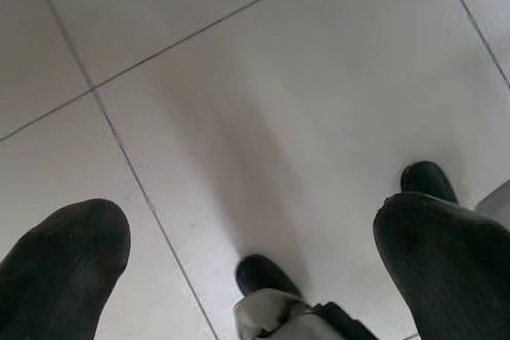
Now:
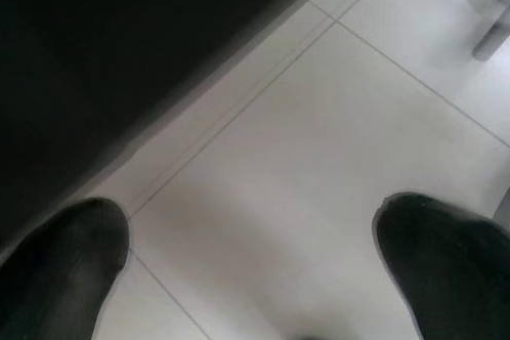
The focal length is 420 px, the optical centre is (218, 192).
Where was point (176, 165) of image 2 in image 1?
[193, 41]
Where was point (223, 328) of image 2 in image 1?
[185, 225]
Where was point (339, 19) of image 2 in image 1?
out of view
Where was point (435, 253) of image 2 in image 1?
on the gripper
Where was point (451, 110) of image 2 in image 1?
[509, 84]
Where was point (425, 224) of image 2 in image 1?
on the gripper
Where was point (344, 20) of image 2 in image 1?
out of view
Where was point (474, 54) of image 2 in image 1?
out of view
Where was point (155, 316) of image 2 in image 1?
[121, 191]
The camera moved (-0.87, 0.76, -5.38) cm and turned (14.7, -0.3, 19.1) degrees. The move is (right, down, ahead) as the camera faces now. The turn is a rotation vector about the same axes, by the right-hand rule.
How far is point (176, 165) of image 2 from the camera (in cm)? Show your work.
Same point in image 1: (193, 41)
Lens distortion: small
Corrected for the turn = (193, 41) rotated by (-14.7, 0.3, -19.1) degrees = (168, 168)
Disparity in x = 168 - 176 = -8 px, too small to triangulate
Depth by eye ≈ 72.9 cm
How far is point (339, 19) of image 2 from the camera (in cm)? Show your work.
Same point in image 1: out of view, so can't triangulate
Depth by eye ≈ 78.7 cm
